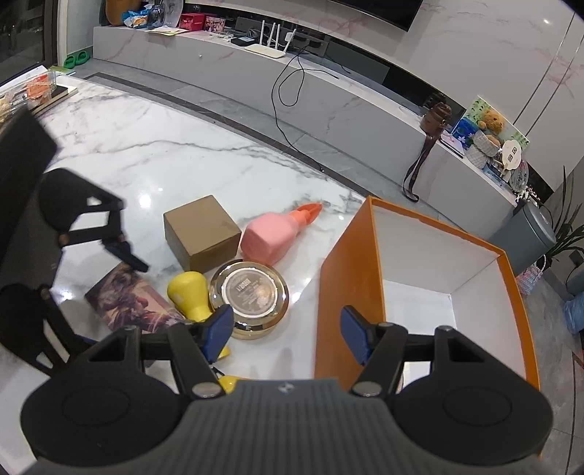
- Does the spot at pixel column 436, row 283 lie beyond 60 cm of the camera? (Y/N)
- N
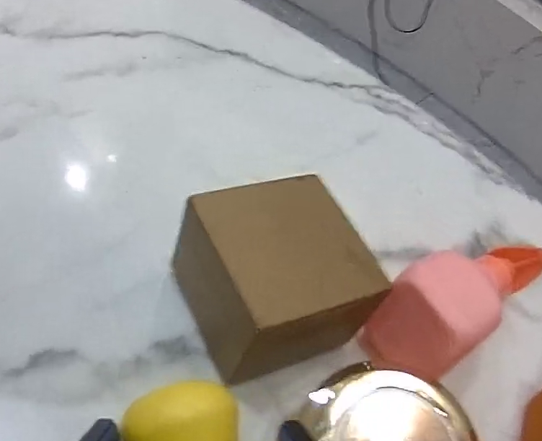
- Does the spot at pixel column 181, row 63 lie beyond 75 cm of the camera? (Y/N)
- N
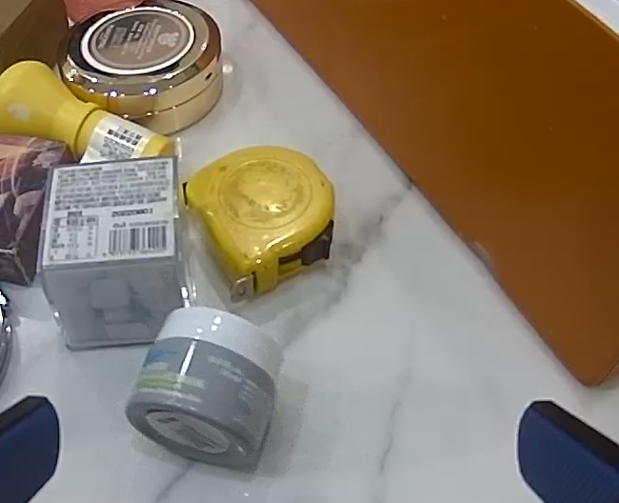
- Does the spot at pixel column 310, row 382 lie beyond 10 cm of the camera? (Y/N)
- Y
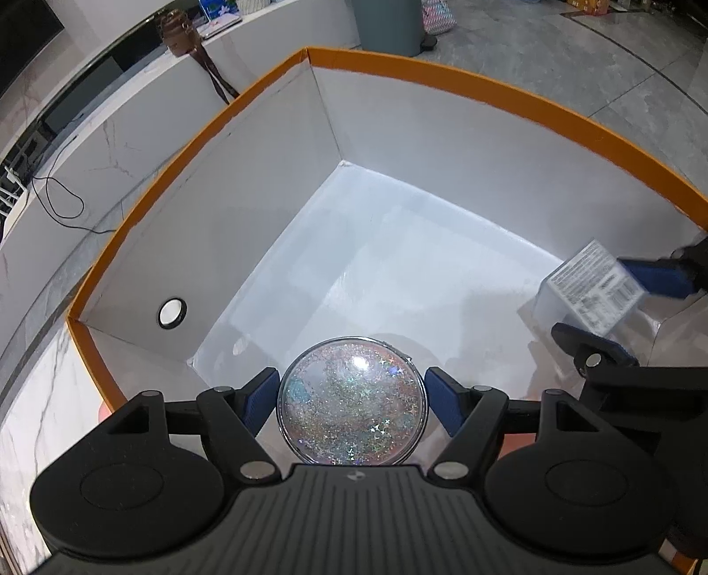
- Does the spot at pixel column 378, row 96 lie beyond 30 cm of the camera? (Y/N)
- N
